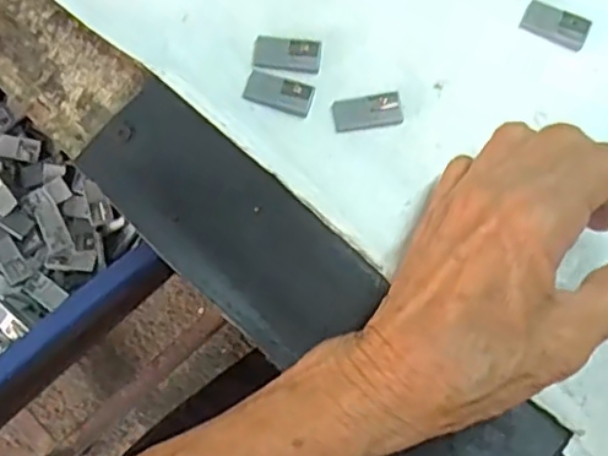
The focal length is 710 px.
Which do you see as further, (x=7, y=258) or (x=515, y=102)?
(x=7, y=258)

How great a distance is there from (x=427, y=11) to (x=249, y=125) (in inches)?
3.75

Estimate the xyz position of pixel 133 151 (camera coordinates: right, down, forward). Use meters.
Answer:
(-0.068, -0.031, 0.284)

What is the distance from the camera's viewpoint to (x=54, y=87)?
30.2cm

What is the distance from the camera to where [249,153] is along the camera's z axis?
27.9 cm

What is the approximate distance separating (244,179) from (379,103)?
0.216ft

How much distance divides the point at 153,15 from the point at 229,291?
4.86 inches

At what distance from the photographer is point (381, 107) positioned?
295mm

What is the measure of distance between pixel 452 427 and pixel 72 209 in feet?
0.912

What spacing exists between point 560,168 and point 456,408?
81 mm

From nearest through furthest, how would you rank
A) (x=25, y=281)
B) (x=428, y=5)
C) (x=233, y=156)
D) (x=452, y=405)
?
(x=452, y=405), (x=233, y=156), (x=428, y=5), (x=25, y=281)

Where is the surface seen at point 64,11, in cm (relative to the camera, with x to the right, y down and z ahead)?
(-10.3, -9.3, 30.7)

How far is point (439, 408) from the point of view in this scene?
0.213 meters

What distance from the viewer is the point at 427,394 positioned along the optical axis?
0.698 ft

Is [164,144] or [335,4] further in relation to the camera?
[335,4]

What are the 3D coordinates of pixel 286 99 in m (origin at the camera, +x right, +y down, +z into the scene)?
(-0.007, -0.053, 0.295)

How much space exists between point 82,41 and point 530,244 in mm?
207

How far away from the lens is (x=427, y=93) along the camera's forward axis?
30.1cm

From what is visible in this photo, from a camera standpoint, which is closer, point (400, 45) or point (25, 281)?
point (400, 45)

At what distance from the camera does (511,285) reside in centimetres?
21.0

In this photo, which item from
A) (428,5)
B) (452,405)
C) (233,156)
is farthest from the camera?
(428,5)

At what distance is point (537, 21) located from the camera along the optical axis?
306 millimetres

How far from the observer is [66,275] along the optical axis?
41.1cm
